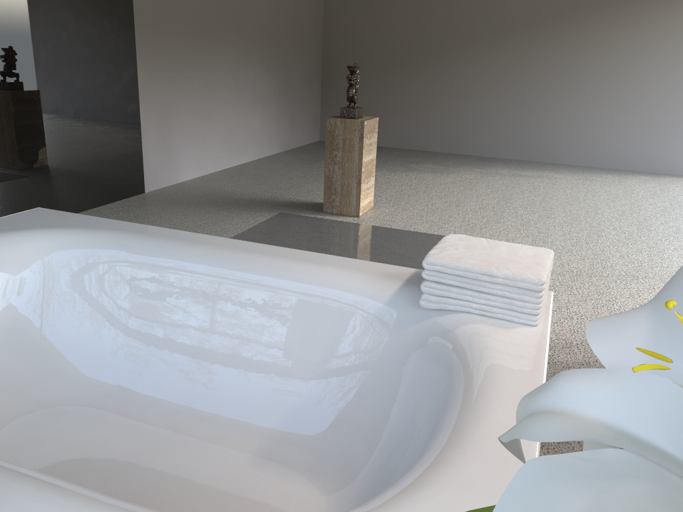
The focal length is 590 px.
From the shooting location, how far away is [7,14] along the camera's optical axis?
3.39 meters

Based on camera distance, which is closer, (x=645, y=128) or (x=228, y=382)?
(x=228, y=382)

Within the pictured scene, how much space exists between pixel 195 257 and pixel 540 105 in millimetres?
5993

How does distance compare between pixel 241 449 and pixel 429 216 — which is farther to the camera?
pixel 429 216

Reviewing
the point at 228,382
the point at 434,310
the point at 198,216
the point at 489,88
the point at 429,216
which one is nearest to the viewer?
the point at 434,310

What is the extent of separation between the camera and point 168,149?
497 centimetres

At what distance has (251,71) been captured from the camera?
6.06 meters

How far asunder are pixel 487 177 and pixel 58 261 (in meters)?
4.78

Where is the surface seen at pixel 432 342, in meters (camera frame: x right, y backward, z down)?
(0.24, -1.55, 0.24)

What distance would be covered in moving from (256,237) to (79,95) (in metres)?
1.57

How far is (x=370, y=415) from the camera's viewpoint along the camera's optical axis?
1.64 meters

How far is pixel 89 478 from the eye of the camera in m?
1.58

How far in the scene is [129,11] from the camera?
4.29 meters

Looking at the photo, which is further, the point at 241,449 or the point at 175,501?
the point at 241,449

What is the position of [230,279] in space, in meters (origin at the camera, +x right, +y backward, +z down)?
(-0.35, -1.89, 0.09)

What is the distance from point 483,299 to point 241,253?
0.81 m

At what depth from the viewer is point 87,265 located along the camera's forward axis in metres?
2.04

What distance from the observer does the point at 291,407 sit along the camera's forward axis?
5.77 ft

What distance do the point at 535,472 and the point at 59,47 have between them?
13.9 ft

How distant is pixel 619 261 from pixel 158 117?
3.58 m

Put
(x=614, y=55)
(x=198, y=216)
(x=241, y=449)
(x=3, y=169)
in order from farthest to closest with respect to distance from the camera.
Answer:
(x=614, y=55) > (x=198, y=216) > (x=3, y=169) > (x=241, y=449)

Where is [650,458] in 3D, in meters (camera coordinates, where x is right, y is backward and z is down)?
(0.12, -0.23, 0.08)

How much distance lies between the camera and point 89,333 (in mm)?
2006
